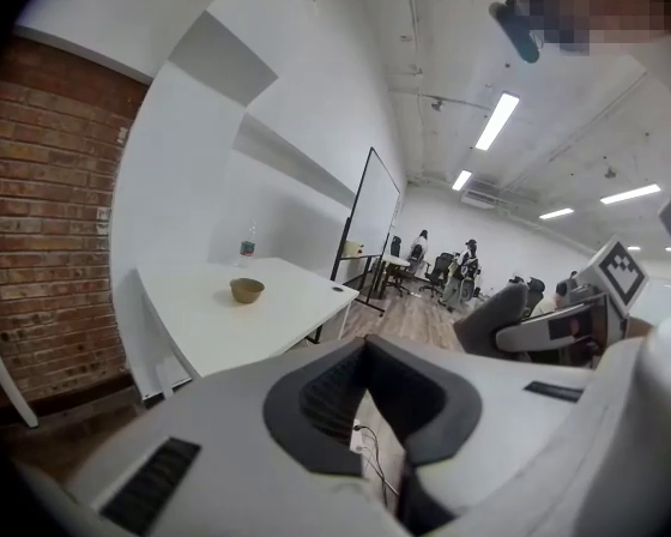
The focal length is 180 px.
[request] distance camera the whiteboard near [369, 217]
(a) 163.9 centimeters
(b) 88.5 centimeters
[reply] a
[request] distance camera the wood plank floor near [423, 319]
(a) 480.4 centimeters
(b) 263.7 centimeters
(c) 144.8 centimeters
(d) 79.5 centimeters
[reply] b
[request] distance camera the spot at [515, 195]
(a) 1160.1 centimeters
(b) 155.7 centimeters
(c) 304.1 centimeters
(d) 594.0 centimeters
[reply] c
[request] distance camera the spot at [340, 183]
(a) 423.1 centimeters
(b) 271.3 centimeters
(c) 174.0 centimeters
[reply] c
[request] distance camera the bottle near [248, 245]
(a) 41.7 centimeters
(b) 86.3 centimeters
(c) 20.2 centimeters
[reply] b
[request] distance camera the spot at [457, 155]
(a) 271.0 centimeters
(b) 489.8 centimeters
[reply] a
